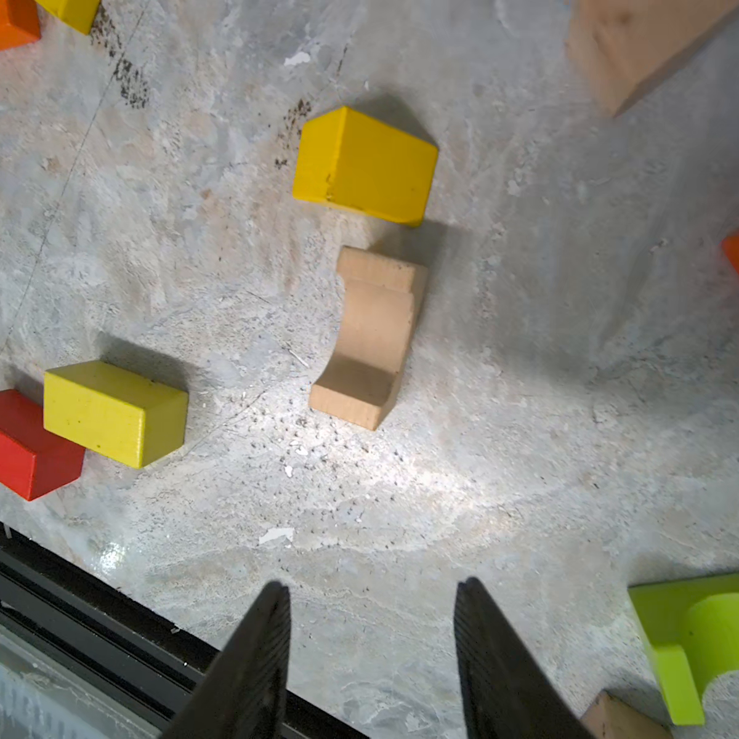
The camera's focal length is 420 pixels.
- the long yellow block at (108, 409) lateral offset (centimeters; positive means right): -11.6
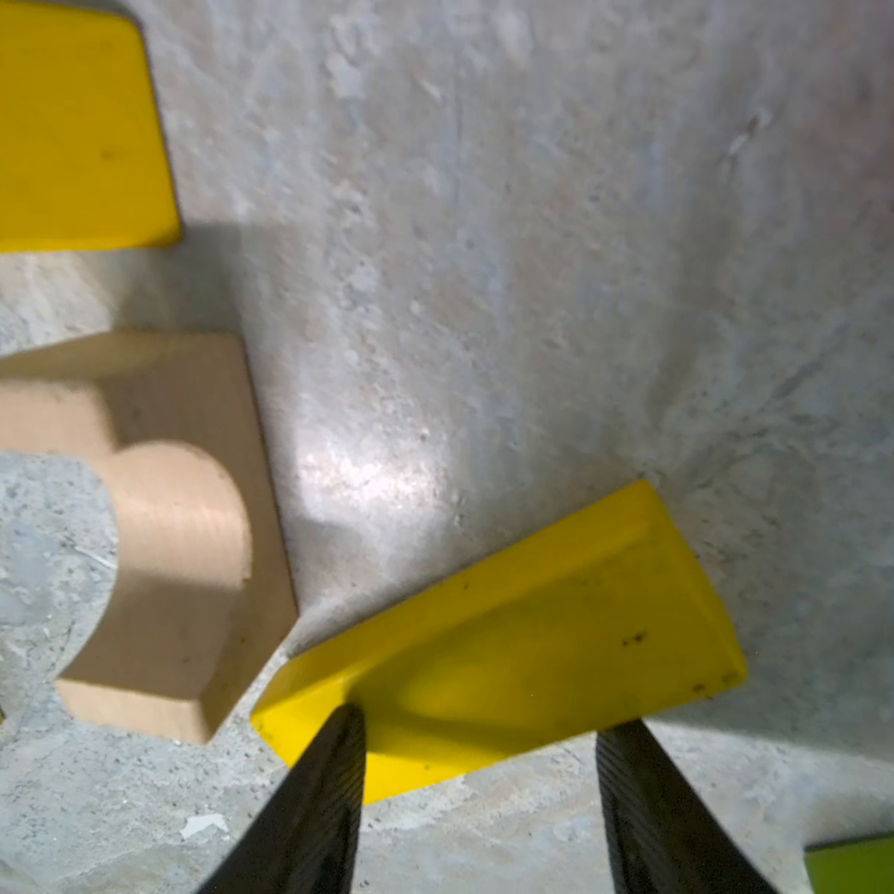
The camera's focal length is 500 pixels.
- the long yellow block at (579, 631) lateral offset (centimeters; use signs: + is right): 1.7
